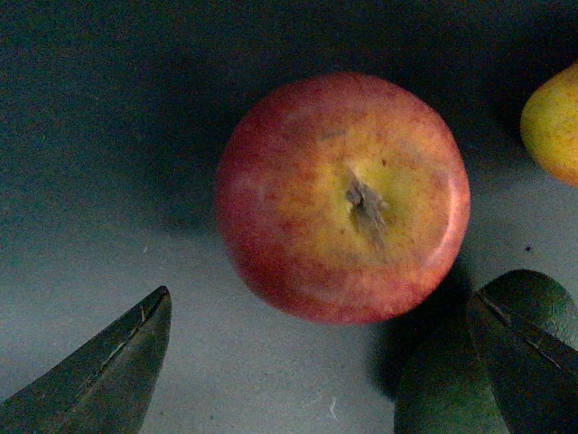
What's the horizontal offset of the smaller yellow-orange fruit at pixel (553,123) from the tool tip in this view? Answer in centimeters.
right by 8.7 cm
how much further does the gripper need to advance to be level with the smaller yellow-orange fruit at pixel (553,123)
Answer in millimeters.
~54 mm
